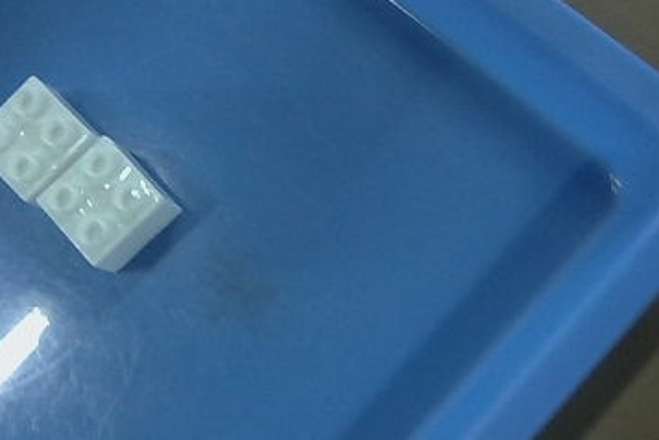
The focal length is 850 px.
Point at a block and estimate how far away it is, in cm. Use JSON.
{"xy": [104, 202], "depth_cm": 28.5}
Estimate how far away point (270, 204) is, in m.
0.293
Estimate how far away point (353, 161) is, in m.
0.292
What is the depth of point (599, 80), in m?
0.260
